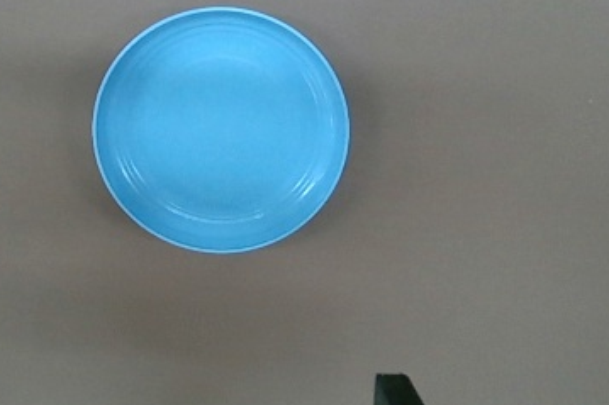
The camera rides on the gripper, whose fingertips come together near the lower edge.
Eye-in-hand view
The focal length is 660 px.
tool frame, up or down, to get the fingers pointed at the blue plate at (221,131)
up
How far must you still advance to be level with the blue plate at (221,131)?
0.367 m
